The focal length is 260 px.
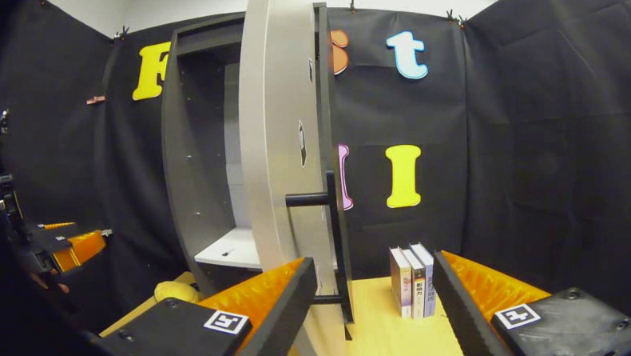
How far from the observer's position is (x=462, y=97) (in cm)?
93.0

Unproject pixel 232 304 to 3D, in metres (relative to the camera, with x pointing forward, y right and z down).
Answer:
(0.098, -0.040, 0.064)

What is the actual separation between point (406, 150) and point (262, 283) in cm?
96.3

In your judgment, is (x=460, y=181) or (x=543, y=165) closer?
(x=543, y=165)

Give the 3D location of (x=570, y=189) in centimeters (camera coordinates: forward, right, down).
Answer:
(48.7, 74.6, 8.0)

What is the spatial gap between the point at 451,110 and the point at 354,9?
68.3cm

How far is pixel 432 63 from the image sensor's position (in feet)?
3.02

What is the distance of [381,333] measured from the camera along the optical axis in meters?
0.58

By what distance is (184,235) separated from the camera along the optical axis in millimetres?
536

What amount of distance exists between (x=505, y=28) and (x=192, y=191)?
1.24 metres

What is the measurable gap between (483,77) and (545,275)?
92.7cm

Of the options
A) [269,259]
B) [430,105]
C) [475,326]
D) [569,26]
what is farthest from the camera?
[430,105]

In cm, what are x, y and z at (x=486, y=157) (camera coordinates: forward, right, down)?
(86.2, 67.6, -7.6)

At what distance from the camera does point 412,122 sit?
961 mm

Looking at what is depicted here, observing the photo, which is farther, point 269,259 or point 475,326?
point 269,259

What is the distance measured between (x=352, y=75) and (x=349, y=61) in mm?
74

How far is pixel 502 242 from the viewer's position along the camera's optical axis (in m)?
0.77

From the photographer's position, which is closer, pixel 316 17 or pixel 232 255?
pixel 316 17

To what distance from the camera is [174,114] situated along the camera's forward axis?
52.4cm

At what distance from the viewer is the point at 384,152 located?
0.99m

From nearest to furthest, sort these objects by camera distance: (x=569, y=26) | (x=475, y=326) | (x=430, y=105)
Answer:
(x=475, y=326) → (x=569, y=26) → (x=430, y=105)

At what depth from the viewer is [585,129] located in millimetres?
412

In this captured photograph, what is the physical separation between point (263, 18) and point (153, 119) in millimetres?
949
